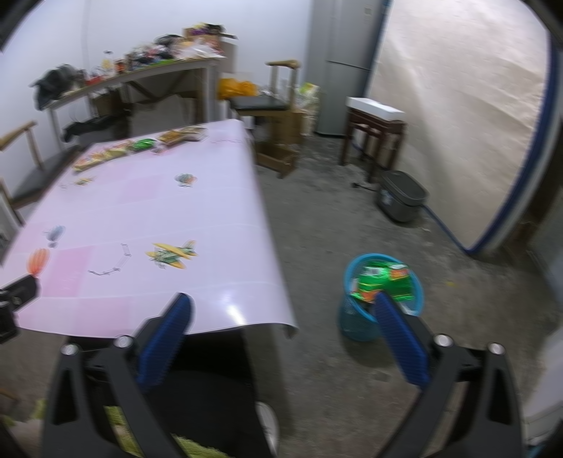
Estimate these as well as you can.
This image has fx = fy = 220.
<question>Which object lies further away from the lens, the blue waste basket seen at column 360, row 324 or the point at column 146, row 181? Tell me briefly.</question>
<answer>The blue waste basket seen at column 360, row 324, I'd say.</answer>
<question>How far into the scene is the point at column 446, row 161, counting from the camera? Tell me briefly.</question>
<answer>I'd estimate 104.4cm.</answer>
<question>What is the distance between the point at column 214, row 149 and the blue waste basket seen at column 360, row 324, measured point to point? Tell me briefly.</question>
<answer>~61.5cm</answer>
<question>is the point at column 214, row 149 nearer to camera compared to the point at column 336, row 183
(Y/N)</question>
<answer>Y.</answer>
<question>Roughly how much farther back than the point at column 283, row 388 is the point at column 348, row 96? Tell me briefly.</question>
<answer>Depth difference is 123.1cm.</answer>
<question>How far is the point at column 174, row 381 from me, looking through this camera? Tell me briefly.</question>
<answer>Estimated at 19.4cm.</answer>
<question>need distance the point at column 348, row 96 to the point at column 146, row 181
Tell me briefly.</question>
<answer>Approximately 198.7cm.</answer>
